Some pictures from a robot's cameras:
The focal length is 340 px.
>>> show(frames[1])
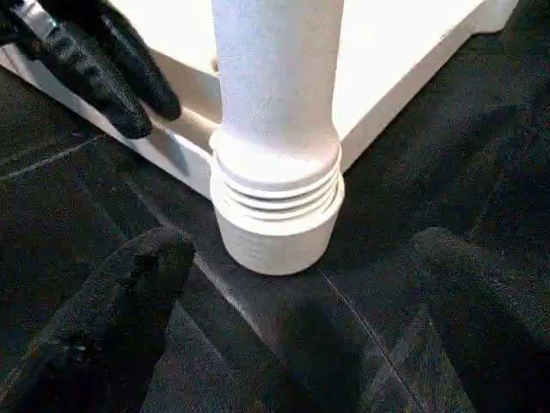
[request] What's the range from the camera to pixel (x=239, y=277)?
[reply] The camera is 17.9 cm from pixel (x=239, y=277).
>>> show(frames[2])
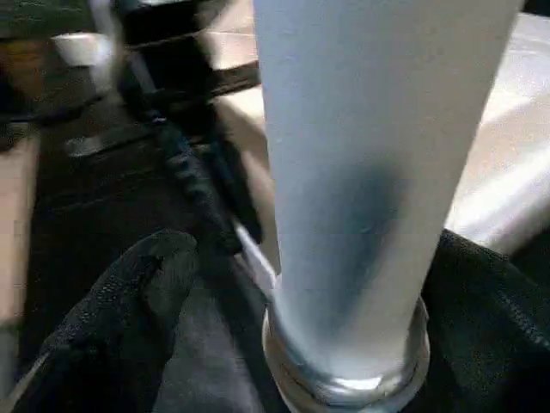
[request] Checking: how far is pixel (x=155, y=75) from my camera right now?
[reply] Roughly 19.1 cm.
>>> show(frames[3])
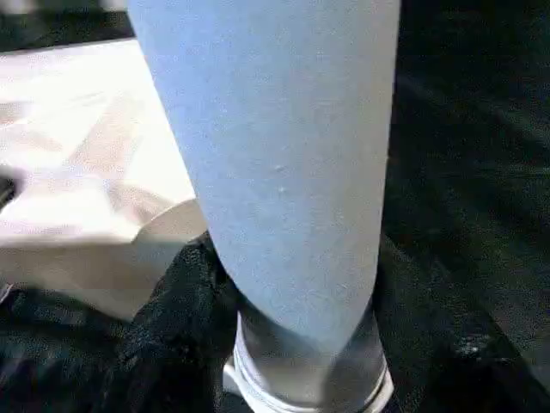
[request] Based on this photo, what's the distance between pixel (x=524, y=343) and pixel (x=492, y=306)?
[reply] The distance is about 2.1 cm.
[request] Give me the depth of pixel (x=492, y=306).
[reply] About 18.1 cm from the camera.
